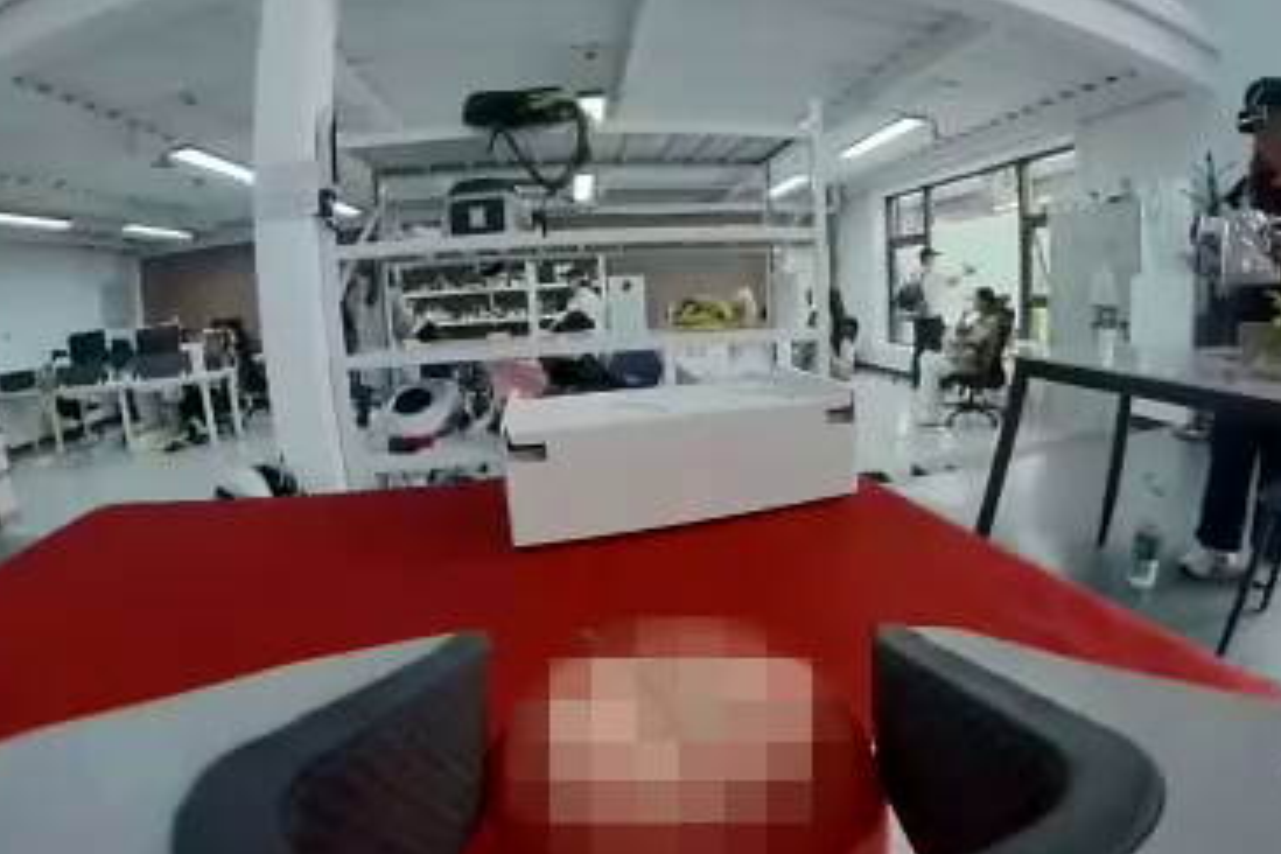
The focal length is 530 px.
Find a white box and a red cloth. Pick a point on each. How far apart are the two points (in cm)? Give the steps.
White box: pixel (600, 463), depth: about 33.5 cm
Red cloth: pixel (848, 561), depth: about 29.6 cm
Gap across the image: about 16.1 cm
Depth gap = 33.5 - 29.6 = 3.9 cm
Distance = sqrt(gap across the image^2 + depth gap^2) = sqrt(16.1^2 + 3.9^2) = 16.6 cm
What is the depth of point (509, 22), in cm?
271.5
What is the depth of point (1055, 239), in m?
3.816
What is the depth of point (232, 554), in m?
0.300
